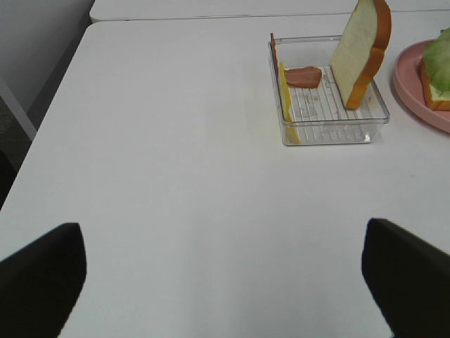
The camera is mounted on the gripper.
the yellow cheese square near x=285, y=98 sideways correction: right 8.9 cm
lens-to-yellow cheese square near x=285, y=98 distance: 47.2 cm
